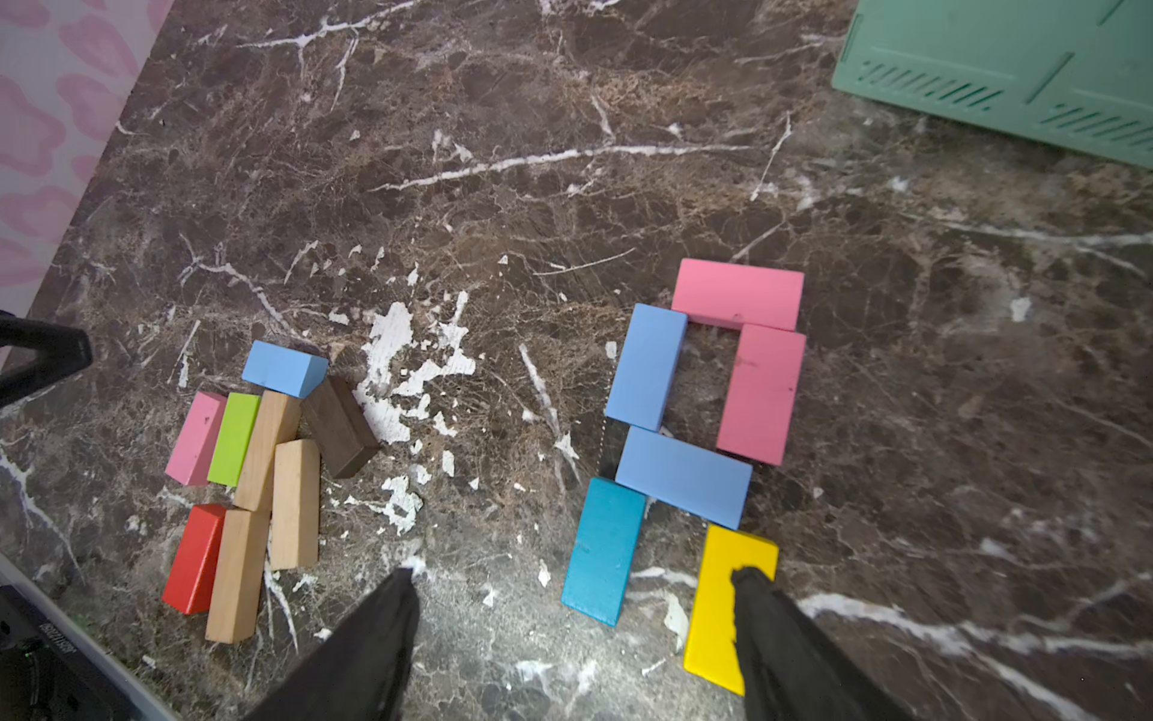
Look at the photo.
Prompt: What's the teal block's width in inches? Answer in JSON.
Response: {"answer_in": 1.2}

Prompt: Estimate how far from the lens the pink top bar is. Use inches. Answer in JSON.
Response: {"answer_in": 8.2}

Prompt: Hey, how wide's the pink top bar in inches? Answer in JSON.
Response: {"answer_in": 1.2}

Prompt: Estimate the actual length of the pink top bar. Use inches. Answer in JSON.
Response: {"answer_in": 2.4}

